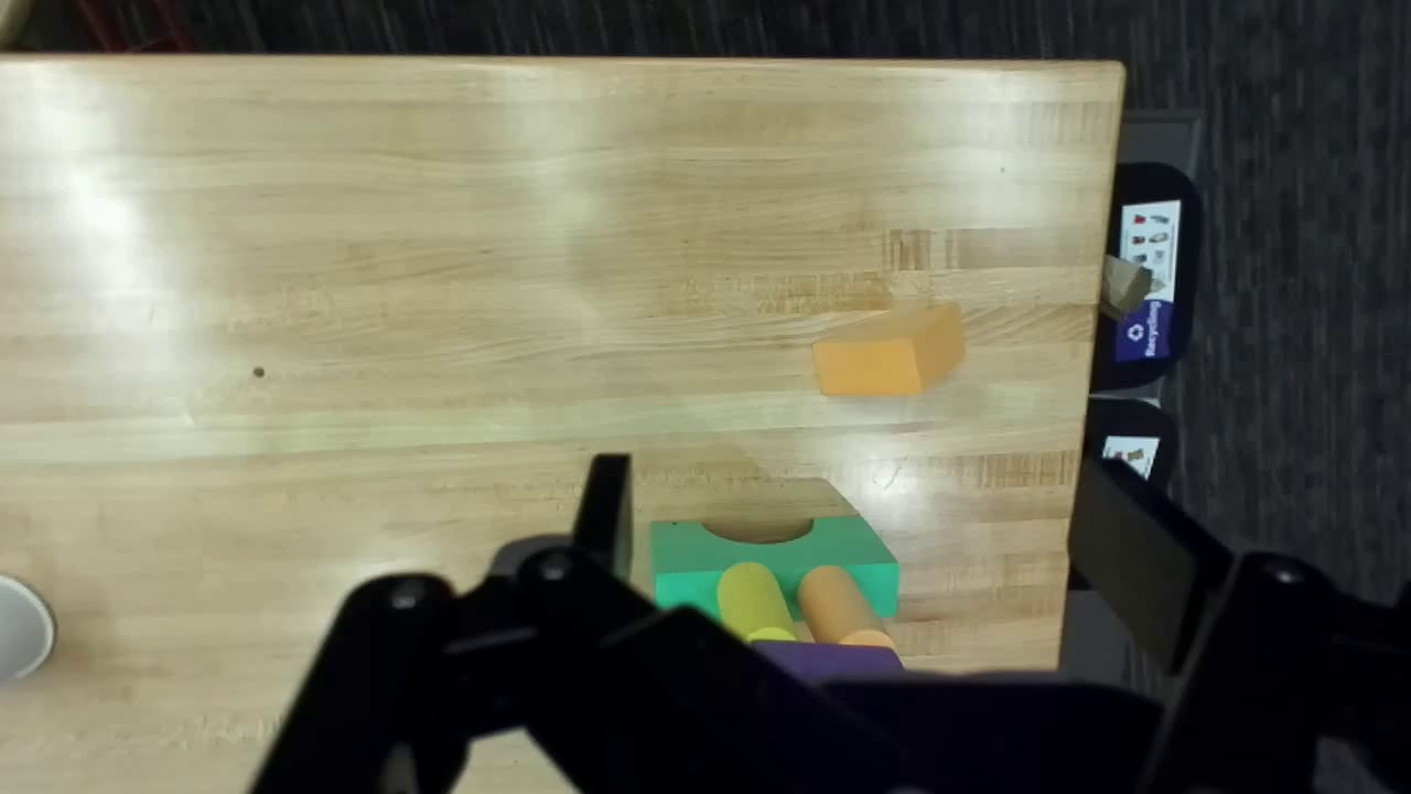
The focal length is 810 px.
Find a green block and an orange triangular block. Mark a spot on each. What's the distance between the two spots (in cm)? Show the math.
Green block: at (692, 555), depth: about 52.4 cm
Orange triangular block: at (884, 356), depth: about 52.3 cm
Difference in the image plane: about 17.9 cm
Depth difference = 52.4 - 52.3 = 0.1 cm
Distance = sqrt(difference in the image plane^2 + depth difference^2) = sqrt(17.9^2 + 0.1^2) = 17.9 cm
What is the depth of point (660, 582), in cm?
50.4
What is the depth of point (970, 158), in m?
0.528
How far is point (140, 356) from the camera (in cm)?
50.8
